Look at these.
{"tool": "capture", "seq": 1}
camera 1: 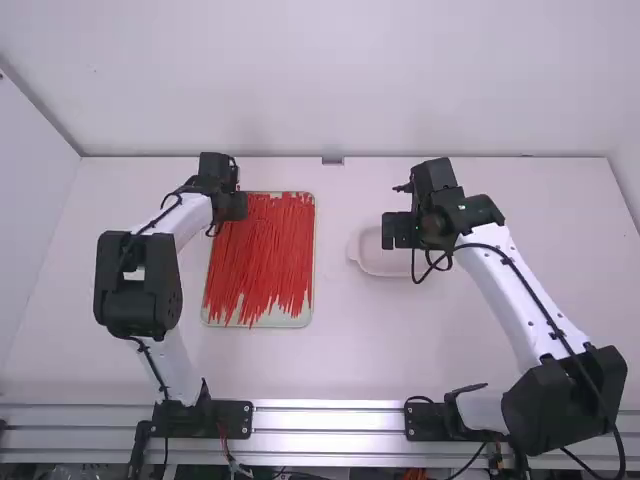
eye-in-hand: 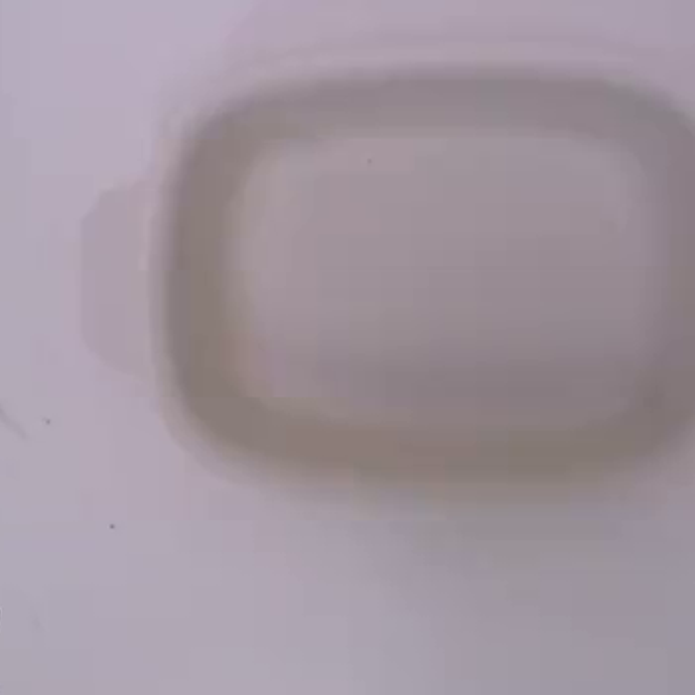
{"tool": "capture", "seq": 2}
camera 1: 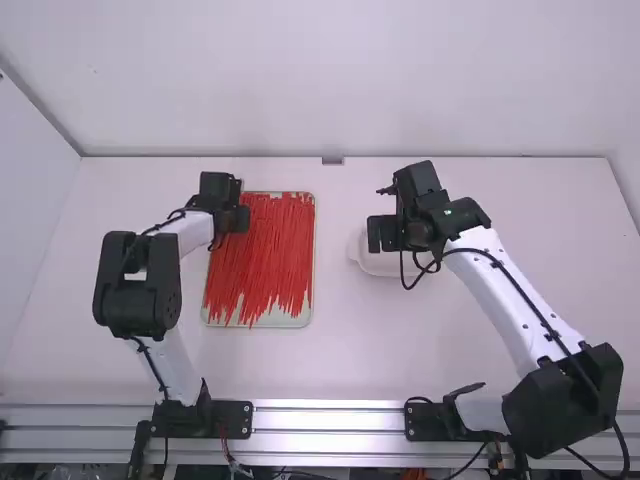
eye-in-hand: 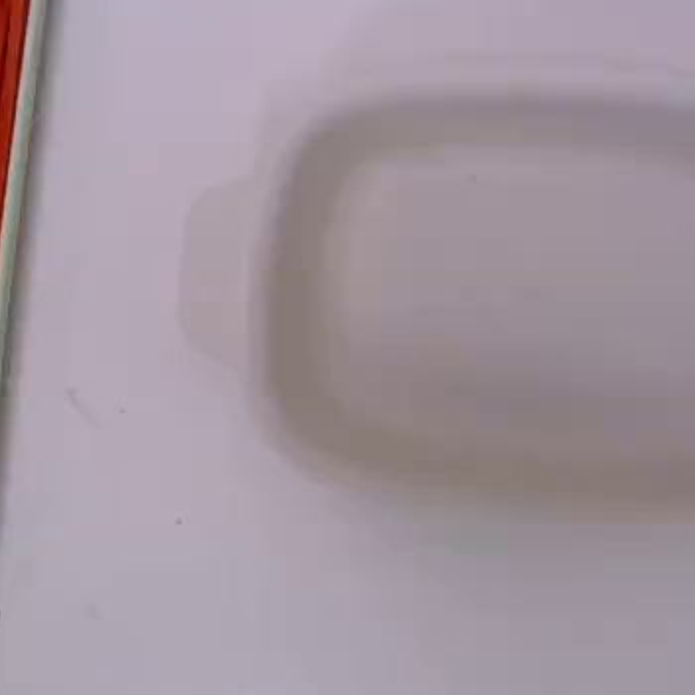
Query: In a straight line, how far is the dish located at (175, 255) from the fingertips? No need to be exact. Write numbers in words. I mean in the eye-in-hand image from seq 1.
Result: Nineteen centimetres.
